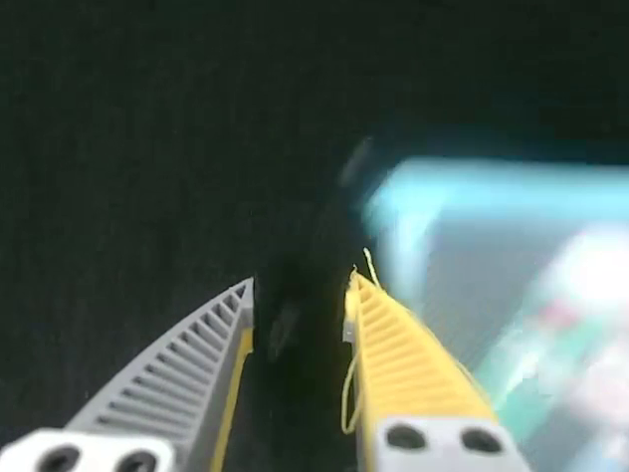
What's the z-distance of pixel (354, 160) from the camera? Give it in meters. 0.152 m
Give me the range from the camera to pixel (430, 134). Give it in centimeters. 15.3 cm
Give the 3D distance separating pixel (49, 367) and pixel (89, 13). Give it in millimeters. 122 mm
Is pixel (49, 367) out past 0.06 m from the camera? yes
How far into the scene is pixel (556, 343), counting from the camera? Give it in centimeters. 14.7 cm
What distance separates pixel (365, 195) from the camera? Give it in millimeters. 151 mm
